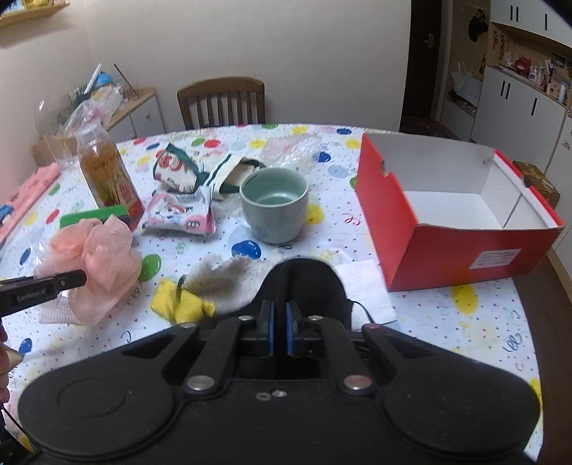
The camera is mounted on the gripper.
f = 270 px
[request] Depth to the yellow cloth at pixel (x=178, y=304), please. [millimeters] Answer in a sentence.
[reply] In this image, the depth of the yellow cloth at pixel (x=178, y=304) is roughly 273 millimeters.
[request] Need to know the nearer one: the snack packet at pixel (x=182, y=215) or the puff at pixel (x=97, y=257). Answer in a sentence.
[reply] Between the snack packet at pixel (x=182, y=215) and the puff at pixel (x=97, y=257), the one closer to the camera is the puff.
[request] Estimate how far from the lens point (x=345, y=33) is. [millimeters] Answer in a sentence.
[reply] The camera sees point (x=345, y=33) at a depth of 920 millimeters.
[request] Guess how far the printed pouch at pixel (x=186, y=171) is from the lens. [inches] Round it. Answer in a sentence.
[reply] The printed pouch at pixel (x=186, y=171) has a depth from the camera of 17 inches.
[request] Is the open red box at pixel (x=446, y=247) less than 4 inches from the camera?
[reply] No
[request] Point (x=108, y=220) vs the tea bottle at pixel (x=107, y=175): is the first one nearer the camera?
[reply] Yes
